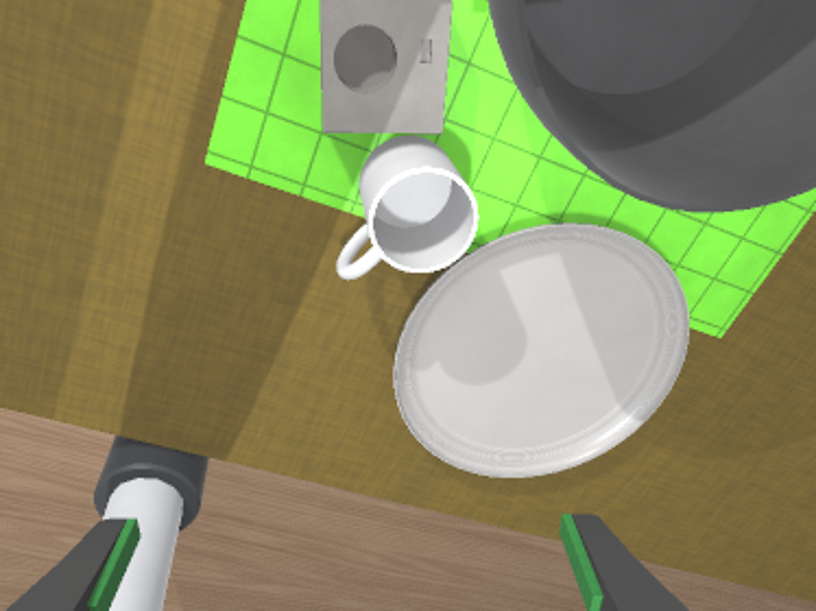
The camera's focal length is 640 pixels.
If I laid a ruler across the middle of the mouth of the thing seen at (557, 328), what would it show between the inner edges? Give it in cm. 25 cm.
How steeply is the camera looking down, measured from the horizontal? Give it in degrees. 60°.
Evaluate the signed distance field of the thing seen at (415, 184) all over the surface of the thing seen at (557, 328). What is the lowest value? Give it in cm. 3 cm.
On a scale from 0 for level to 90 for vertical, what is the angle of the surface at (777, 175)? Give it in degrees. 89°.
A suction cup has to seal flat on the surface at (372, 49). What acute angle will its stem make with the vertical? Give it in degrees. 0°.
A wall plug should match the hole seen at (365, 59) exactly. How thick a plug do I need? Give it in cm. 4 cm.
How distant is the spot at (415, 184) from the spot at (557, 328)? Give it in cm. 18 cm.
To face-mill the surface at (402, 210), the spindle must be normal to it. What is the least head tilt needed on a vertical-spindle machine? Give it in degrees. 0°.
